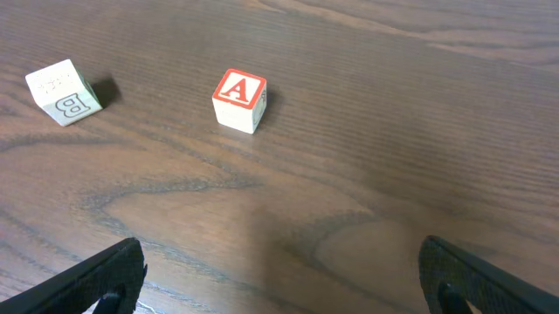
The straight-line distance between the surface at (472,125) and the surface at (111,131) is 11.0 inches.
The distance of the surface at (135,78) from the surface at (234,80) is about 3.7 inches.
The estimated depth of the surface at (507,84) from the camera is 9.7 inches.
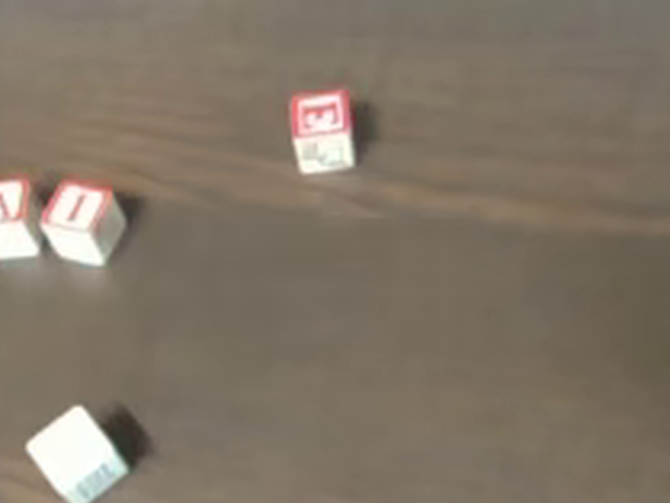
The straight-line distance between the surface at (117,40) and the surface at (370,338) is 10.6 inches.
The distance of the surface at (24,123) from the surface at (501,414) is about 13.1 inches.
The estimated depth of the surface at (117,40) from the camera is 25.4 inches.
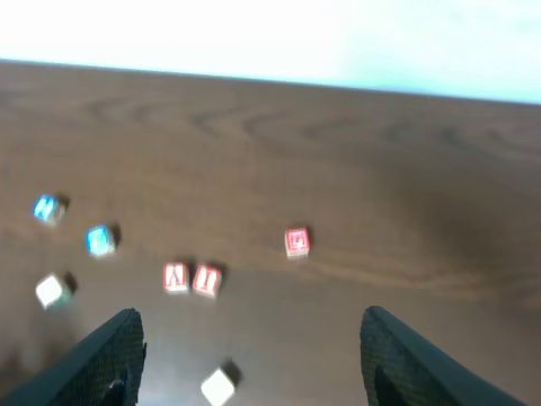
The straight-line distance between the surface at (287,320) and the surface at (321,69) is 17.1 inches.
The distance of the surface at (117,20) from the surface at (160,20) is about 3.1 inches.
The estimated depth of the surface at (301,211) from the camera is 22.5 inches.
